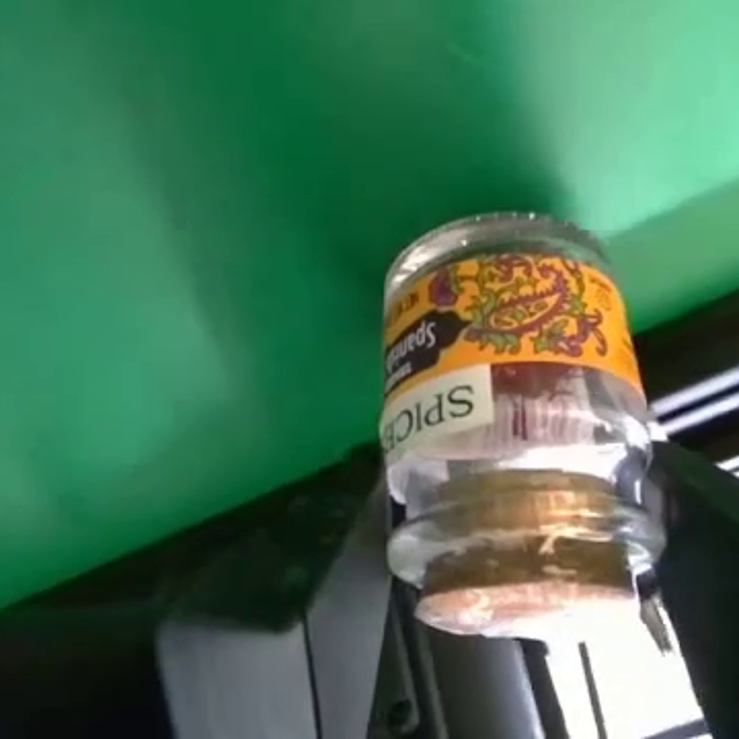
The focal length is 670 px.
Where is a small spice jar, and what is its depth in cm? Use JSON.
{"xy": [508, 419], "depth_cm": 9.0}
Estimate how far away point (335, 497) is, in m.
0.083
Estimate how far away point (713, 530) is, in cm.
8.0
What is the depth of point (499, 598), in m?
0.086
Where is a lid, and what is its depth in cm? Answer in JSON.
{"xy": [516, 520], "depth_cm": 8.5}
